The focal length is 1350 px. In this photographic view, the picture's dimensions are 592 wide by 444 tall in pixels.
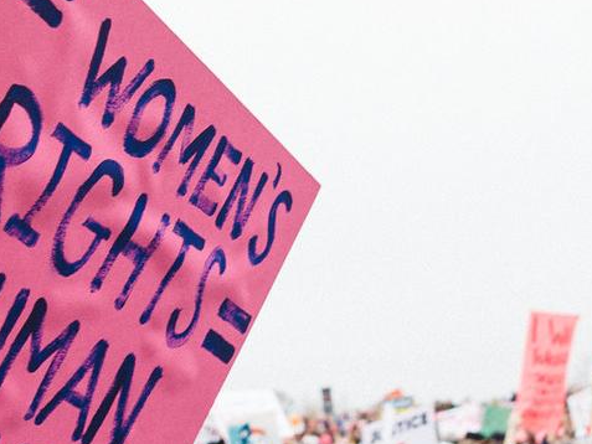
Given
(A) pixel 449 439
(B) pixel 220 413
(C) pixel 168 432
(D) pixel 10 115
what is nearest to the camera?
(D) pixel 10 115

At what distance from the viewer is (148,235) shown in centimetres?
257

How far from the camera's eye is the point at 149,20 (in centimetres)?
251

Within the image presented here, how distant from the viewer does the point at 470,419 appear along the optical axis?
23.0 metres

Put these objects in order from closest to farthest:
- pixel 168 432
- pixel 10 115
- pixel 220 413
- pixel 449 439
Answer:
pixel 10 115
pixel 168 432
pixel 220 413
pixel 449 439

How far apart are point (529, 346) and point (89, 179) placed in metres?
12.0

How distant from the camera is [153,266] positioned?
2.60 meters

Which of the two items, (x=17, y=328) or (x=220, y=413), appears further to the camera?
(x=220, y=413)

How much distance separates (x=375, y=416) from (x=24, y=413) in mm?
30234

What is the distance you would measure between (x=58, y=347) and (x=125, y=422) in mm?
241

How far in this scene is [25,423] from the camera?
2354mm

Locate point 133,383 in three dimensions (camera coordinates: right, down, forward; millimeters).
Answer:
(-311, 311, 2579)

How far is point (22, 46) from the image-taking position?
2214 mm

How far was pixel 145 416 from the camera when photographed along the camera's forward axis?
2.61 m

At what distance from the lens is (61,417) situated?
2428 millimetres

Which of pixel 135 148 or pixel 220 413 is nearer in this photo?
pixel 135 148

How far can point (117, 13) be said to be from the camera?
2.43 m

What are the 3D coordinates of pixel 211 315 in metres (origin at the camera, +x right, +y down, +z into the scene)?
(-0.17, 0.19, 2.75)

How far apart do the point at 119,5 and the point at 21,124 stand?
12.6 inches

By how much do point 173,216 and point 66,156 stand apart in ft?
1.07

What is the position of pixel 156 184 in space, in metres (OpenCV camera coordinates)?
(-0.27, -0.07, 2.59)

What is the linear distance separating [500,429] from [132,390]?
65.7ft

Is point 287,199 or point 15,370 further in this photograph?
point 287,199
